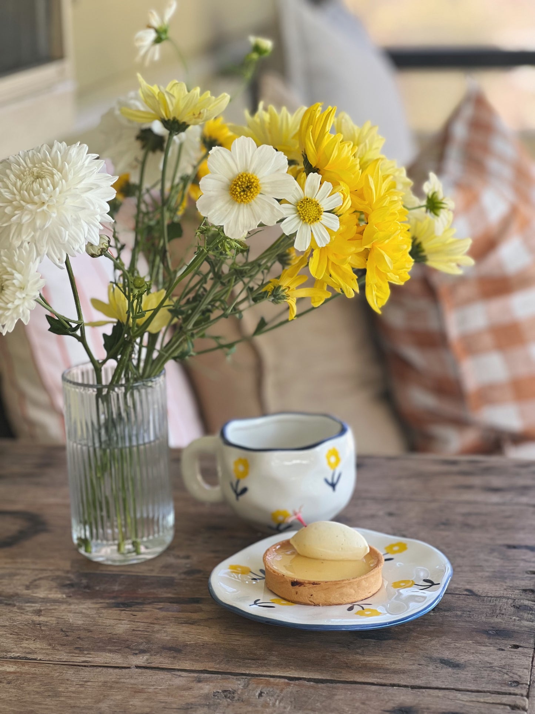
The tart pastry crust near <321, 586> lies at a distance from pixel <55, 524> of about 263 millimeters.
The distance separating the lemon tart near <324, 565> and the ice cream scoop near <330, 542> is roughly 16 millimeters.
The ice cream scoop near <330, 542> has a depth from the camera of 788 millimeters.
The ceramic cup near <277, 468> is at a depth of 865 millimeters.
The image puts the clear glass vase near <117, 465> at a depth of 841 millimeters.
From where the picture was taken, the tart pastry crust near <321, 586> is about 771 millimeters away.
